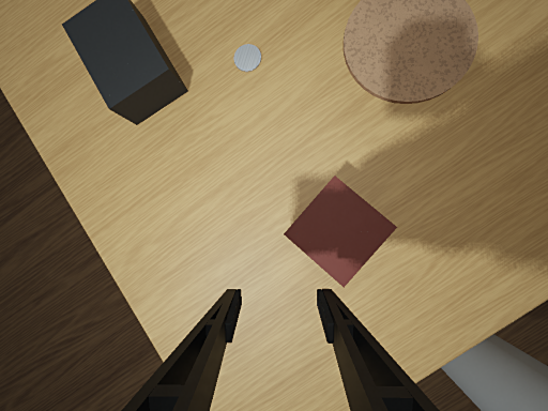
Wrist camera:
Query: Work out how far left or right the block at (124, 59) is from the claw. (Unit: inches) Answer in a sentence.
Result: With respect to the gripper tips, the lateral displacement of the block at (124, 59) is 4.4 inches left.
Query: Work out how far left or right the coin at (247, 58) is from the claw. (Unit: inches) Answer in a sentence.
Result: With respect to the gripper tips, the lateral displacement of the coin at (247, 58) is 1.0 inches left.
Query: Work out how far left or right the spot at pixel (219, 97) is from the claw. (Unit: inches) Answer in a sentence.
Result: With respect to the gripper tips, the lateral displacement of the spot at pixel (219, 97) is 1.9 inches left.
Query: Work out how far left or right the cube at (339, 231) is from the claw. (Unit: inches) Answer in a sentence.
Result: With respect to the gripper tips, the lateral displacement of the cube at (339, 231) is 1.4 inches right.
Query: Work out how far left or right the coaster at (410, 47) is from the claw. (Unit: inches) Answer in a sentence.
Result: With respect to the gripper tips, the lateral displacement of the coaster at (410, 47) is 3.9 inches right.
